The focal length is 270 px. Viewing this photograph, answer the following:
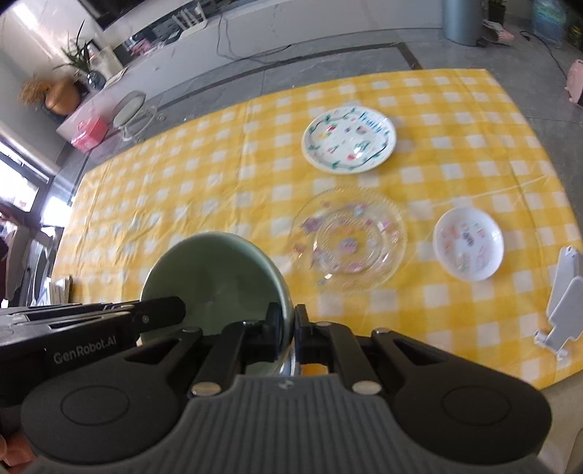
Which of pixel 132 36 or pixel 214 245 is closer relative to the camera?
pixel 214 245

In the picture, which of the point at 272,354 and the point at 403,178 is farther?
the point at 403,178

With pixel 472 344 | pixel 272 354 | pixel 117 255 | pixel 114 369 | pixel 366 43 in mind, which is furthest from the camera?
pixel 366 43

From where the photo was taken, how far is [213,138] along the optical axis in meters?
0.511

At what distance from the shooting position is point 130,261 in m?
0.457

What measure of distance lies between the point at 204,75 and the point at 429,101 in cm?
160.2

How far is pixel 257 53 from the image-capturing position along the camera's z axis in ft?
4.491

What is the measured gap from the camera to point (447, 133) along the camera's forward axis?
0.353 meters

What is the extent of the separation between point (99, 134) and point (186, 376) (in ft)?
7.714

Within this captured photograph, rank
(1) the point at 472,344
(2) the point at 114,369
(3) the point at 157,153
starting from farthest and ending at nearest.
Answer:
1. (3) the point at 157,153
2. (1) the point at 472,344
3. (2) the point at 114,369

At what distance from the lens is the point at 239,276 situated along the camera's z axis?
161mm

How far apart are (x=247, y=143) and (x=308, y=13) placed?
1.291m

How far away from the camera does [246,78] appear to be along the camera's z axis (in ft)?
4.253

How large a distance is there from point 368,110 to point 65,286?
734 mm

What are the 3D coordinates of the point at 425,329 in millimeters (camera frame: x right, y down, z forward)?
(158, 95, 272)

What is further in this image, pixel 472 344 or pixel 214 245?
pixel 472 344

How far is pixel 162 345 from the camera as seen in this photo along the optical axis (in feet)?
0.254

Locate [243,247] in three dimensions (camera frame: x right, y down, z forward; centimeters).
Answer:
(-2.2, 0.1, 13.6)

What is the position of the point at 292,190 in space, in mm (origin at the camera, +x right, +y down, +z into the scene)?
(9, -81, 398)

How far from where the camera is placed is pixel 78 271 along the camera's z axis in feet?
1.692

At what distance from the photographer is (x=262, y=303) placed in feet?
0.530

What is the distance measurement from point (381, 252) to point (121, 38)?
2260 millimetres

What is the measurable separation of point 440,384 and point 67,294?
27.66 inches
